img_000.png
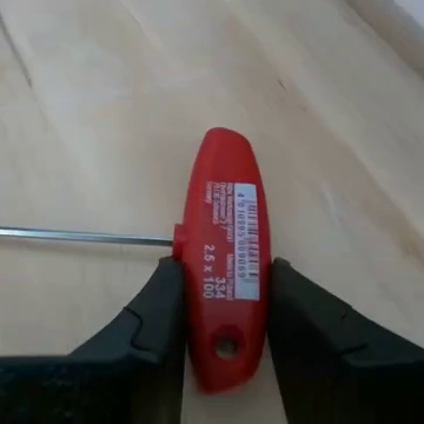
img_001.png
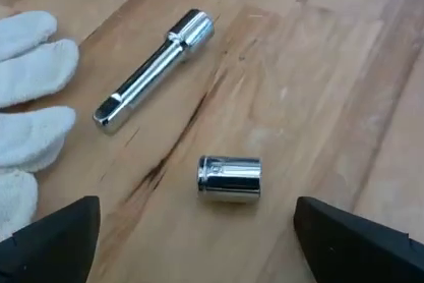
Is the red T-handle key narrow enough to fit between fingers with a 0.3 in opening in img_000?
No.

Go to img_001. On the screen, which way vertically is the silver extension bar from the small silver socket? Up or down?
Up.

